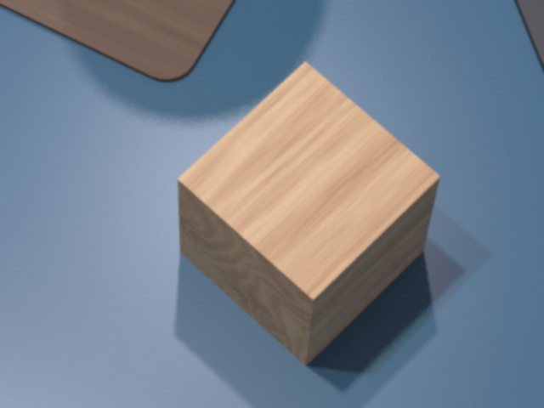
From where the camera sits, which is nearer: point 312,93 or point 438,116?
point 312,93

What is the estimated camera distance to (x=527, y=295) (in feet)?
2.330

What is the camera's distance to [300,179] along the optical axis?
26.10 inches

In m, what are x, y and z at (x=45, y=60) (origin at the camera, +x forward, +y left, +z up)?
(0.741, 0.077, 0.049)

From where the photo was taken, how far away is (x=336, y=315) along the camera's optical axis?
0.683 meters

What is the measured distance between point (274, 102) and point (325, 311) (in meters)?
0.066

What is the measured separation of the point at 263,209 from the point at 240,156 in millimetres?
19

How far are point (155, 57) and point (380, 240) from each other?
0.404ft

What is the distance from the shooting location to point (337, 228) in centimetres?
65.7

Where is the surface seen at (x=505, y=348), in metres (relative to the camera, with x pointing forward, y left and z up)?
(0.702, -0.075, -0.046)

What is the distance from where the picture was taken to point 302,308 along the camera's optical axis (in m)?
0.660

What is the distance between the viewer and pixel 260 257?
25.82 inches

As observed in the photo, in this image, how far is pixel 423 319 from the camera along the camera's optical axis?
27.79 inches

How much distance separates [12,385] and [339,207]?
12.2 cm

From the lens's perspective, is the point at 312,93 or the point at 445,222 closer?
the point at 312,93

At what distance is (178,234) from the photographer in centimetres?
71.6

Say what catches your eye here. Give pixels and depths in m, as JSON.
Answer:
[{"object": "block", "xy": [305, 212], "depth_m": 0.658}]
